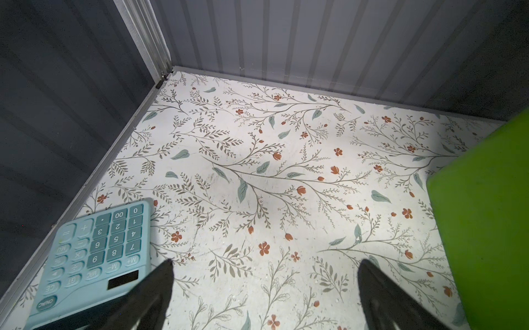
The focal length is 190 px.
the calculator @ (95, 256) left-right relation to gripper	left
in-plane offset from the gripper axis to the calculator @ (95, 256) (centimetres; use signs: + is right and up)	-21.1, -11.3
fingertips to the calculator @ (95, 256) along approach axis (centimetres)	10.1
